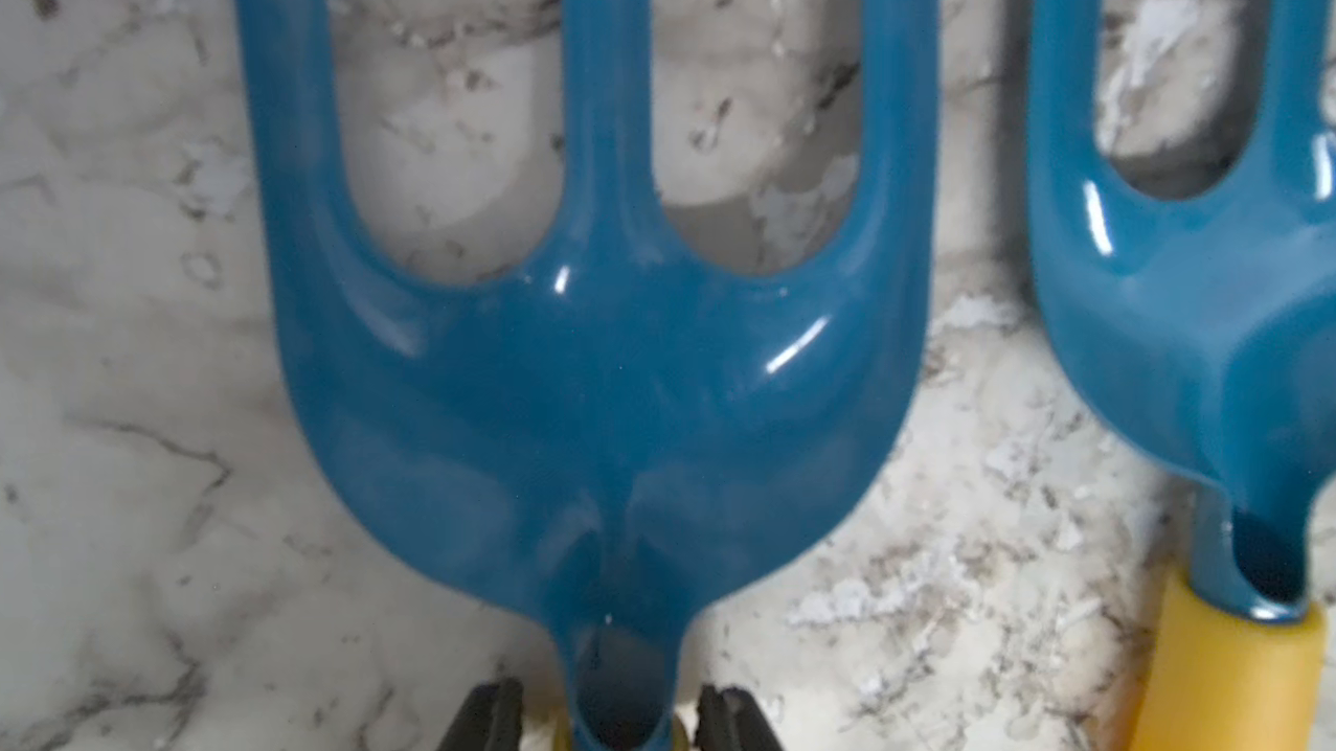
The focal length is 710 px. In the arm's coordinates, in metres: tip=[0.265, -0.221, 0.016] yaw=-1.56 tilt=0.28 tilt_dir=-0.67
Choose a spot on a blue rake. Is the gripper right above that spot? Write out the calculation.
Blue rake: at (593, 380)
Spot straight below the gripper: (608, 721)
Gap right in the image ≈ -0.002 m
Gap up in the image ≈ 0.048 m
Image right, in the arm's axes = (cos(yaw), sin(yaw)) = (cos(-1.56), sin(-1.56)) = (0.011, -1.000)
Image up, in the arm's axes = (-sin(yaw), cos(yaw)) = (1.000, 0.011)
Move = gap right · image right + gap up · image up = -0.002 · (0.011, -1.000) + 0.048 · (1.000, 0.011) = (0.048, 0.003) m
Goal = tip + move = (0.265, -0.221) + (0.048, 0.003) = (0.313, -0.218) m
Length of the move = √(0.048² + 0.003²) = 0.048 m
Lined up (within 0.02 m)? 0.048 ≥ 0.02, so no
